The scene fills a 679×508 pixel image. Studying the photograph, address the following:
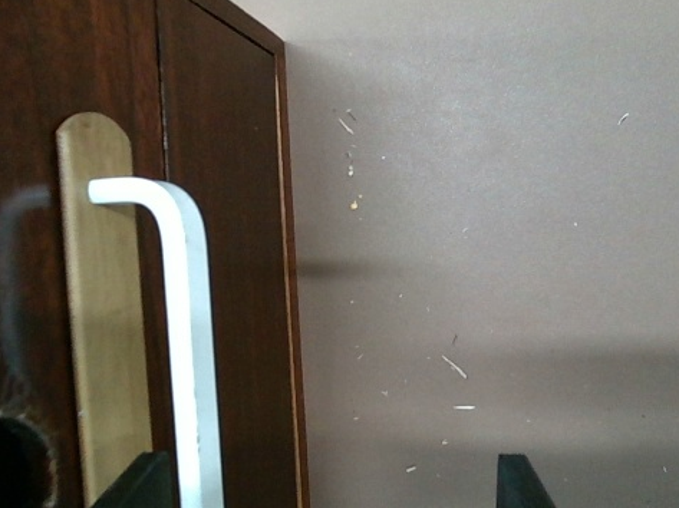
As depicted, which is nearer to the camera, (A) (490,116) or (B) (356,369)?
(A) (490,116)

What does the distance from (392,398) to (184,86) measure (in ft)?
0.623

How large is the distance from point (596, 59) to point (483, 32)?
5.7 centimetres

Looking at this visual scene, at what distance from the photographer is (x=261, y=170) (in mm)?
286

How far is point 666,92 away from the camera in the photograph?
0.832 feet

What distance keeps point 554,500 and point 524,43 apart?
0.234 metres

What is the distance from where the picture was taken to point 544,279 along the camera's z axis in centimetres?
27.6

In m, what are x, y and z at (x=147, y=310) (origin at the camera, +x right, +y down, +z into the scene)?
(-0.063, 0.019, 0.187)

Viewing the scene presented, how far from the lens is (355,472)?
315 millimetres

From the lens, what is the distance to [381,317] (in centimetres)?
30.5

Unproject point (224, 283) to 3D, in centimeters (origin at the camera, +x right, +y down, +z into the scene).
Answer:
(-5.0, 1.3, 24.8)

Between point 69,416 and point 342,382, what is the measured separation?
0.591ft

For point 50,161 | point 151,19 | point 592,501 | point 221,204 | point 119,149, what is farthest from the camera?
point 592,501

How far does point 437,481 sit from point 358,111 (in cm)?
20.7

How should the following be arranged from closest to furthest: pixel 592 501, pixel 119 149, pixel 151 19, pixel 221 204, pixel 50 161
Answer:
pixel 50 161
pixel 119 149
pixel 151 19
pixel 221 204
pixel 592 501

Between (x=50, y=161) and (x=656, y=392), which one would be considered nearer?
(x=50, y=161)

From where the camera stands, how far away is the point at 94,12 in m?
0.178

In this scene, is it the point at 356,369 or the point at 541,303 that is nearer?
the point at 541,303

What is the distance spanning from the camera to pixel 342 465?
31.8 centimetres

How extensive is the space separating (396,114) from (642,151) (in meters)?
0.123

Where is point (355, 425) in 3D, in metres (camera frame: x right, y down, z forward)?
(0.009, 0.097, 0.314)

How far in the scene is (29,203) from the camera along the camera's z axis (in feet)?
0.483

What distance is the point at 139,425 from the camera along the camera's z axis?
0.579 feet
